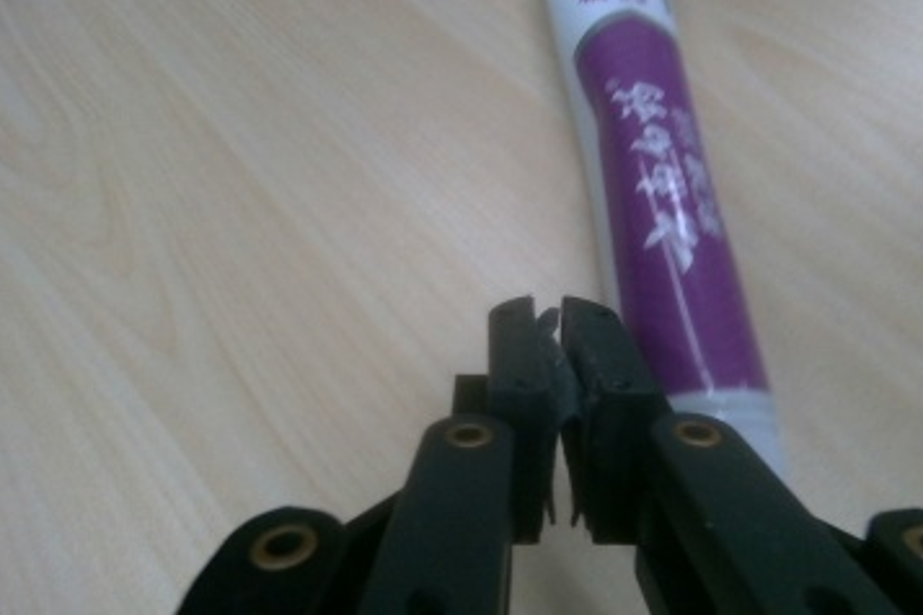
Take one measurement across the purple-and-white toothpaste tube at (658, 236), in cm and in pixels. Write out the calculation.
Real size ≈ 3.0 cm
Edges: (600, 251), (721, 220)
Apparent size = √((721 − 600)² + (251 − 220)²) = 125 px
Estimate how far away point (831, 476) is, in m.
0.126
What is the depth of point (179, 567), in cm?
13.3
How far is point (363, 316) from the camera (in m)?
0.154
